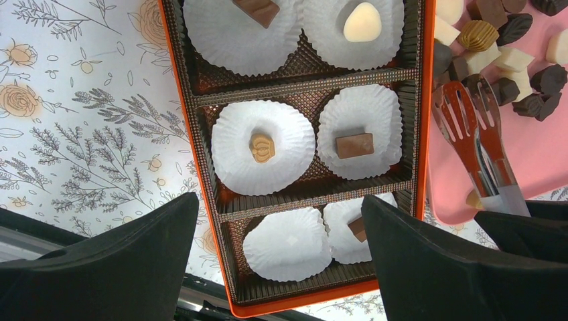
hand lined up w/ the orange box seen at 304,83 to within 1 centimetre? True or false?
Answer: false
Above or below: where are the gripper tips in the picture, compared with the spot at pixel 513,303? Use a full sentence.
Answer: In the picture, the gripper tips are above the spot at pixel 513,303.
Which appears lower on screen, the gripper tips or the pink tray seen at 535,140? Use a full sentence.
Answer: The gripper tips are lower in the photo.
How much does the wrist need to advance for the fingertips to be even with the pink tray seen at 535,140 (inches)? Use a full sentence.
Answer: The forward offset of the pink tray seen at 535,140 from the gripper's fingertips along the gripper's pointing direction is 6.2 inches.
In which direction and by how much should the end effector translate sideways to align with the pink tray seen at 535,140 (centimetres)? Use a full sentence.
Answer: Measured left/right from the fingertips, the pink tray seen at 535,140 sits 29.9 centimetres right.
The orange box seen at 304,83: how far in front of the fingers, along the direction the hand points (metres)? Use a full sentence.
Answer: Ignoring sideways offset, the orange box seen at 304,83 is ahead of the fingertips along the tool axis by 0.122 metres.
